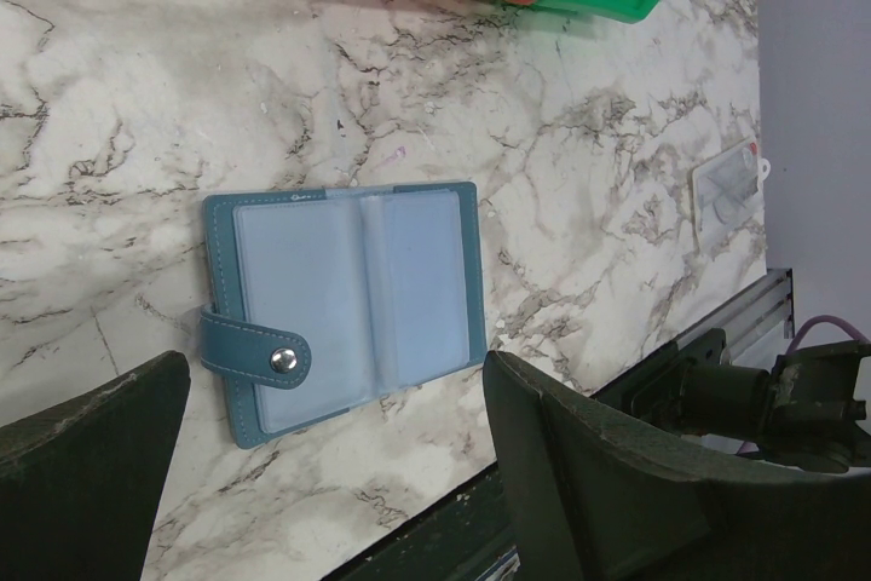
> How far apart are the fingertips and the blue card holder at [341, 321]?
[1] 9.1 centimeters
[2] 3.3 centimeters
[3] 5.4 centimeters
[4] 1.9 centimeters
1
